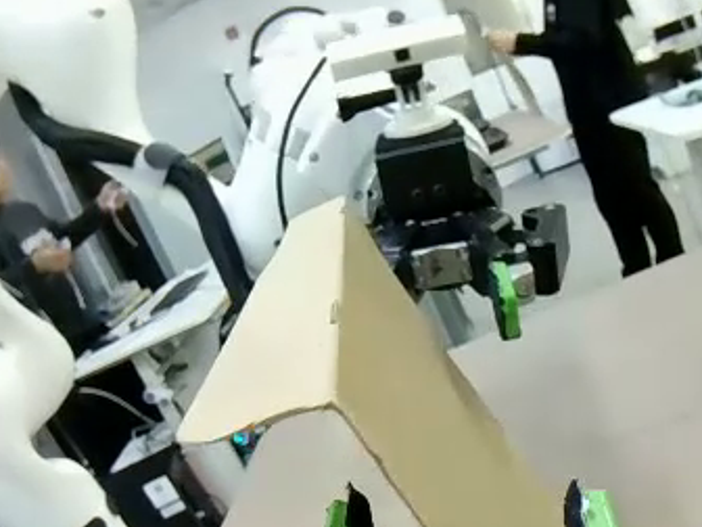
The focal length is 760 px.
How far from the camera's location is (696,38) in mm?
4305

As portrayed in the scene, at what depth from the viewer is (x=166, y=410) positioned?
7.443ft

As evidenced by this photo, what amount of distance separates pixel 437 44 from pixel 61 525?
55.8cm

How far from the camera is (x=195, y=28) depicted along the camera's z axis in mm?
5768

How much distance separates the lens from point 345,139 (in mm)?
458

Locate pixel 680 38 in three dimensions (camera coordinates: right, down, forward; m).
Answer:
(2.021, -1.444, 4.344)

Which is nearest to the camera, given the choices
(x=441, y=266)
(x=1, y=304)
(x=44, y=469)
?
(x=441, y=266)

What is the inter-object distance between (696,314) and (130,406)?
2.17 meters

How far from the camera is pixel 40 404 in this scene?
71.3 centimetres

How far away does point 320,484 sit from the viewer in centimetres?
69.5

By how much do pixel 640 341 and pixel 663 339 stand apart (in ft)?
0.07

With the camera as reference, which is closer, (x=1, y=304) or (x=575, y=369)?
(x=575, y=369)

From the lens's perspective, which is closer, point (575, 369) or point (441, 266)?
point (441, 266)

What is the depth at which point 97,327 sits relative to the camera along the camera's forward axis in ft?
8.44

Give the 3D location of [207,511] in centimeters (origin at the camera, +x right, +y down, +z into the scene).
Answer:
(-43.0, 71.1, 212.6)

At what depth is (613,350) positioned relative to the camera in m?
0.67

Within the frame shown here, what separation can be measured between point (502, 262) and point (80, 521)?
0.52 metres

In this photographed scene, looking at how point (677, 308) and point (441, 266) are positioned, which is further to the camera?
point (677, 308)

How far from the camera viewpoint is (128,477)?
209.5cm

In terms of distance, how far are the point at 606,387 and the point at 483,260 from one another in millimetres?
297

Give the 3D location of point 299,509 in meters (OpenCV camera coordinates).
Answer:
(-0.050, 0.221, 0.670)

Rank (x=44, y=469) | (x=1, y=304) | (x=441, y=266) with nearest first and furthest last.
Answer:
(x=441, y=266), (x=44, y=469), (x=1, y=304)

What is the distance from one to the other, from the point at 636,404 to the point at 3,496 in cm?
55.9
